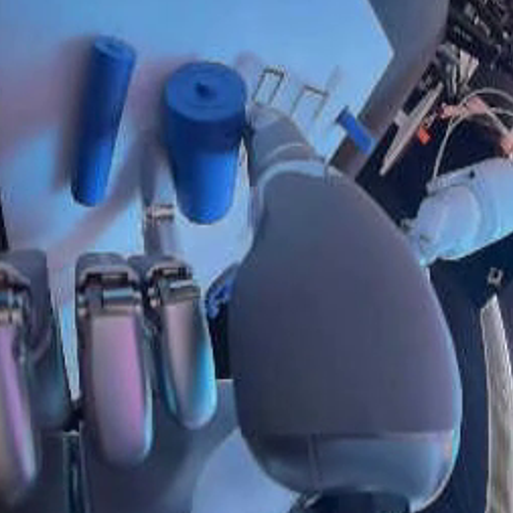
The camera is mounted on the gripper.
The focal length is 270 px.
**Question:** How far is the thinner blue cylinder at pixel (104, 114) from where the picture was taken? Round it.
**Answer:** 8 cm

